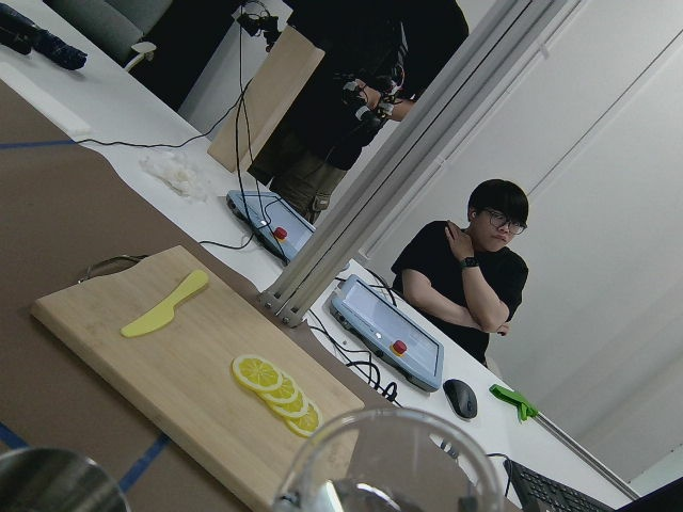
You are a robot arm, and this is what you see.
Camera-to-pixel column 323, row 32 range (inches)?
47.1 inches

Need the farther of pixel column 612, row 372 and pixel column 27, row 104 from the camera.
pixel column 612, row 372

What is the direct line distance between pixel column 640, row 232 and pixel column 323, row 32 (inches)?
76.3 inches

How far does the camera sit from pixel column 169, row 181 (inches)?
41.0 inches

Range to pixel column 171, row 190 (inches)?
41.0 inches

Distance from camera to pixel column 640, row 232: does it exceed 49 inches?
yep

What depth does the camera see pixel column 448, row 353 at (inches)?
51.6 inches

